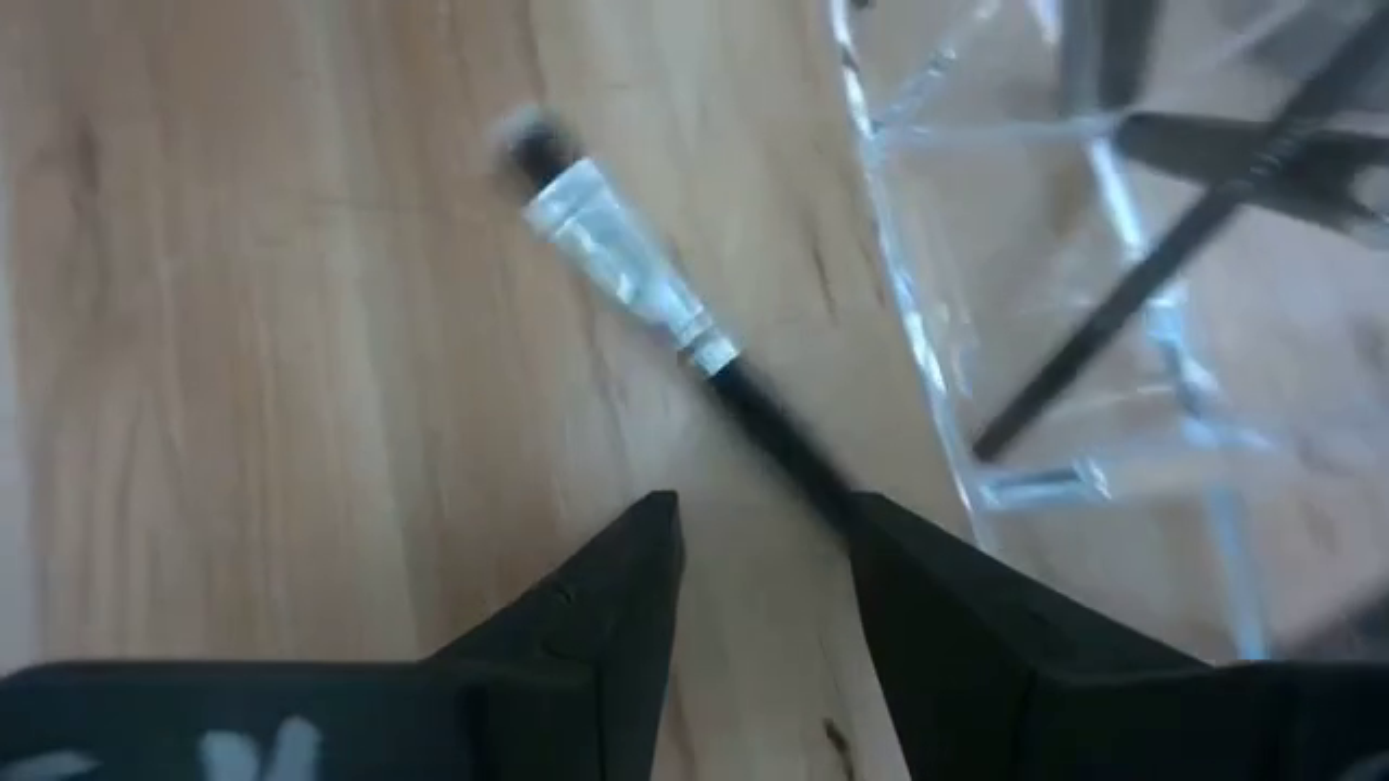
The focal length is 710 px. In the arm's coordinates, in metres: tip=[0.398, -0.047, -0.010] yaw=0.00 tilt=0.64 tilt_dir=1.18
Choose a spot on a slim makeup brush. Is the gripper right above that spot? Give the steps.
Slim makeup brush: pixel (650, 304)
Where the gripper would land: (745, 516)
Offset right in the image: about -0.017 m
Offset up in the image: about 0.035 m
Image right, in the arm's axes = (cos(yaw), sin(yaw)) = (cos(0.00), sin(0.00)) = (1.000, 0.000)
Image up, in the arm's axes = (-sin(yaw), cos(yaw)) = (0.000, 1.000)
Move = offset right * image right + offset up * image up = -0.017 * (1.000, 0.000) + 0.035 * (0.000, 1.000) = (-0.017, 0.035) m
New position = tip + move = (0.398, -0.047) + (-0.017, 0.035) = (0.381, -0.012) m
Length of the move = sqrt((-0.017)^2 + 0.035^2) = 0.039 m
Lined up (within 0.02 m)? 0.039 >= 0.02, so no
